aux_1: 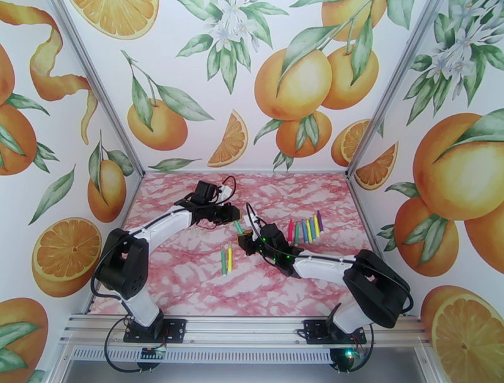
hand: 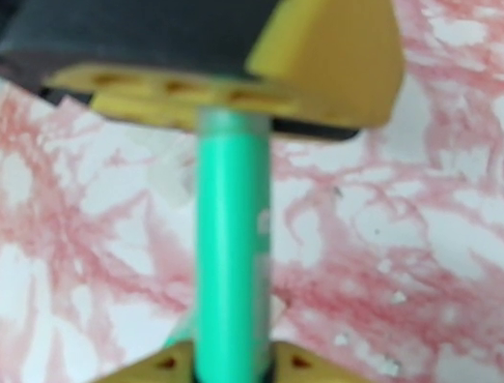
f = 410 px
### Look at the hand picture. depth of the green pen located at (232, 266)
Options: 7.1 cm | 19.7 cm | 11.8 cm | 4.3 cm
7.1 cm

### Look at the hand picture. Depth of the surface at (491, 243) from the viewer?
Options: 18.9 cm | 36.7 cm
18.9 cm

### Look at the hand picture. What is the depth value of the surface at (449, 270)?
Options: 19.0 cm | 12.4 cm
19.0 cm

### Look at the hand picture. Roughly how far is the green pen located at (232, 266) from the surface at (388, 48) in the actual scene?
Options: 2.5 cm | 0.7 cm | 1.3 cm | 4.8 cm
4.8 cm

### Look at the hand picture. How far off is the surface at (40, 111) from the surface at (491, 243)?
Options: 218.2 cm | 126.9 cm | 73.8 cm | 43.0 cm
43.0 cm

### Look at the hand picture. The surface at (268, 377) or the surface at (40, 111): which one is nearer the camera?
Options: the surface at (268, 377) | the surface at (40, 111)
the surface at (268, 377)

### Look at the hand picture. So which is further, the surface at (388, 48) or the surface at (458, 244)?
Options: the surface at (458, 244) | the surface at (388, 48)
the surface at (458, 244)

